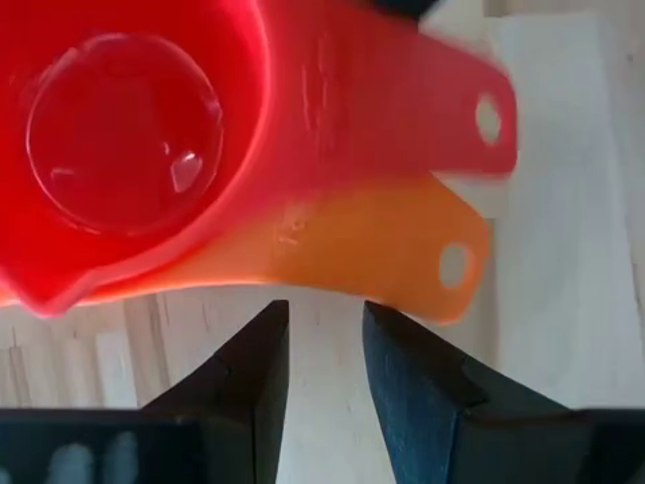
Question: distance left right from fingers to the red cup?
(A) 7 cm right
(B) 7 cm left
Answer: (B) 7 cm left

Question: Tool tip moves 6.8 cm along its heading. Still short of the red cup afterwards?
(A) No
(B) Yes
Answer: (A) No

